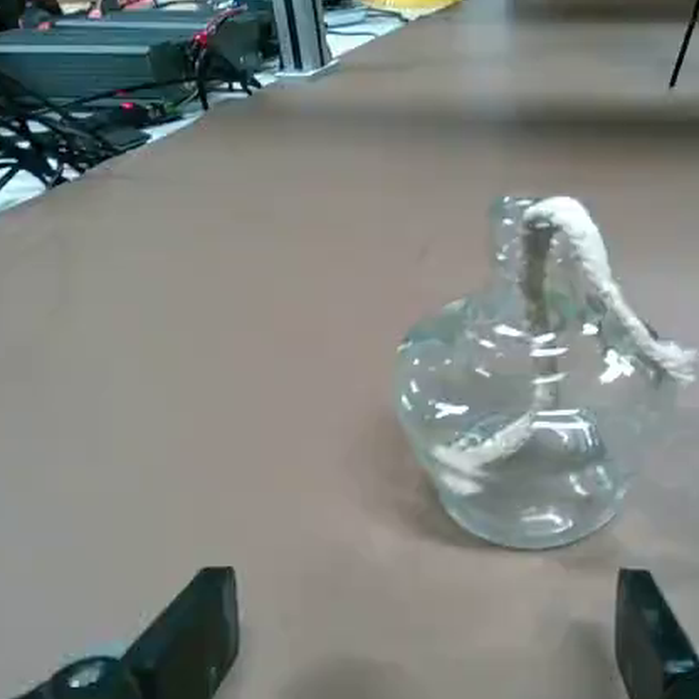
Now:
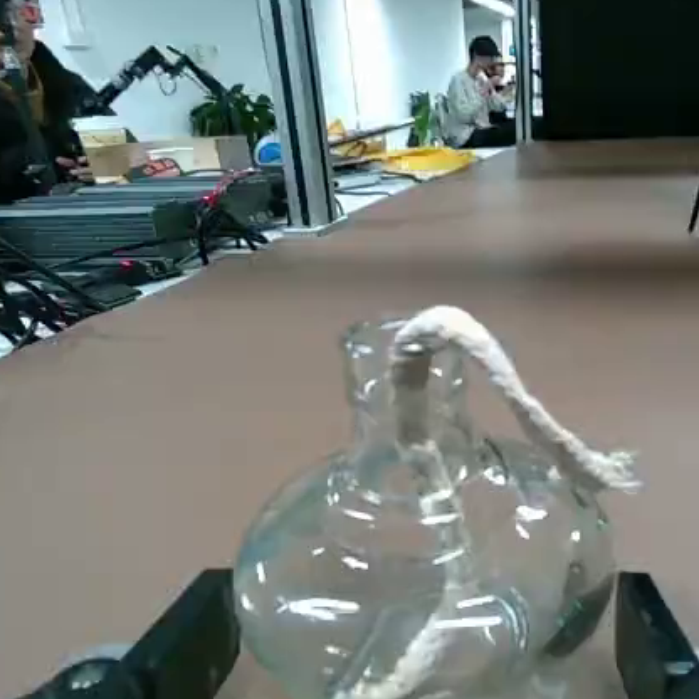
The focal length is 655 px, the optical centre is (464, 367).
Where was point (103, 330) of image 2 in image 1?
[125, 172]
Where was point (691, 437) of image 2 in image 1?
[649, 271]
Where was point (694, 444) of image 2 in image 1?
[651, 276]
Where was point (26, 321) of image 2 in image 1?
[52, 162]
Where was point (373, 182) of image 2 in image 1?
[359, 20]
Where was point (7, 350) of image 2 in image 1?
[41, 189]
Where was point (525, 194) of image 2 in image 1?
[516, 38]
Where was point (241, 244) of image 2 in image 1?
[234, 87]
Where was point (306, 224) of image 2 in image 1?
[298, 67]
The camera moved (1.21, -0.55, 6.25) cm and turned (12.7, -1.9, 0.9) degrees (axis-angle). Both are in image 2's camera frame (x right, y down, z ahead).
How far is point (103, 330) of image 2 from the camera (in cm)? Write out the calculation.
Same point in image 1: (125, 172)
Lens distortion: small
With the camera's turn undone = (125, 172) rotated by (-12.7, 1.9, -0.9) degrees = (163, 329)
Disparity in x = 163 - 103 = 60 px
Pixels from centre = 163 - 464 = -301 px
Depth = (focal length * move right - pixels from centre * move ahead) / disparity = (655 * 1.21 - (-301) * 6.25) / 60 = (792.55 - (-1881.25)) / 60 = 2673.8 / 60 = 44.6 cm
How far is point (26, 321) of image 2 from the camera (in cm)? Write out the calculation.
Same point in image 1: (52, 162)
Lens distortion: small
With the camera's turn undone = (52, 162) rotated by (-12.7, 1.9, -0.9) degrees = (96, 322)
Disparity in x = 96 - 26 = 70 px
Pixels from centre = 96 - 464 = -368 px
Depth = (focal length * move right - pixels from centre * move ahead) / disparity = (655 * 1.21 - (-368) * 6.25) / 70 = (792.55 - (-2300)) / 70 = 3092.55 / 70 = 44.2 cm
